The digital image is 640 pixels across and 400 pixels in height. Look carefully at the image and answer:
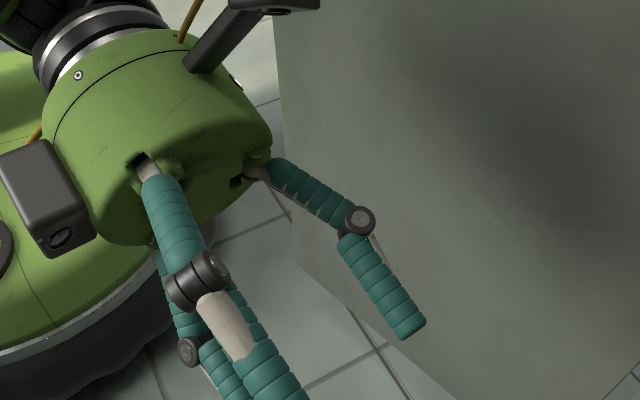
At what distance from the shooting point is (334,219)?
23.6 cm

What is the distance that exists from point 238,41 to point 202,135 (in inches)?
1.49

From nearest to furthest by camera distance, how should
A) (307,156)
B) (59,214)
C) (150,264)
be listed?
(59,214) → (307,156) → (150,264)

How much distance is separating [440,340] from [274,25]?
0.371m

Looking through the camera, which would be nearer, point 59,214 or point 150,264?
point 59,214

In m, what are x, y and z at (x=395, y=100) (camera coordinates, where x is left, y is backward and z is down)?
(-0.059, -0.435, -0.078)

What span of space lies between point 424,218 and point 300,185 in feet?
0.918

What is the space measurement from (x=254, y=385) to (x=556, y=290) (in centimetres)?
33.1

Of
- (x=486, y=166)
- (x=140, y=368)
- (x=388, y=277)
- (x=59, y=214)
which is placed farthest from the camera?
(x=140, y=368)

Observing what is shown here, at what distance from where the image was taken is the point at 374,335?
2.693 ft

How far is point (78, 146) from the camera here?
0.207 meters

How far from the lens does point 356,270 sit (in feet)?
0.747

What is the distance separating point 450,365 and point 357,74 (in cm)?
35.4

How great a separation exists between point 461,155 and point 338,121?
13.4 cm

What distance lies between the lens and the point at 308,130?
0.556m

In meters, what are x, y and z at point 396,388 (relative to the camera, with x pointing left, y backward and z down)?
(-0.106, -0.768, 0.261)

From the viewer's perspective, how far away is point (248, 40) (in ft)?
4.346

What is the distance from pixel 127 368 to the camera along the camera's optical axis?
796mm

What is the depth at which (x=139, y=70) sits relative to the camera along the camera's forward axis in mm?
207

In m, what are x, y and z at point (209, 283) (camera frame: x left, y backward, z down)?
(0.033, -0.165, 0.025)

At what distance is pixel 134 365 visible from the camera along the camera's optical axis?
0.799 meters

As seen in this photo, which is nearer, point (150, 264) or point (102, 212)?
point (102, 212)

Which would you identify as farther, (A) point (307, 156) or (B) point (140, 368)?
(B) point (140, 368)
